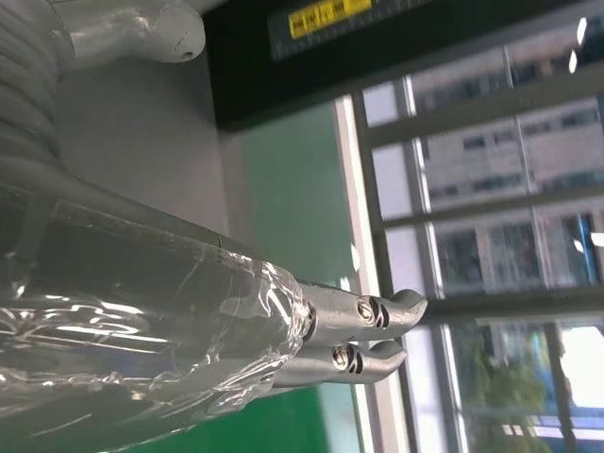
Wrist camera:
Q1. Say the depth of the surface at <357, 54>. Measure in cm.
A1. 39.0 centimeters.

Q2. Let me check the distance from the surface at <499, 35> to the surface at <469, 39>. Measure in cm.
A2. 2.4 centimeters.

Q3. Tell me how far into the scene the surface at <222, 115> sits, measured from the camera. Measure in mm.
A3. 475 millimeters.

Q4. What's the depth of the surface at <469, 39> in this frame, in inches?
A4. 13.2 inches.

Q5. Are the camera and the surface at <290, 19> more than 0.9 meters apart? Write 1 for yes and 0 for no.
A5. 0

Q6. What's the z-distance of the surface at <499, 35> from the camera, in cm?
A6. 32.6 centimeters.

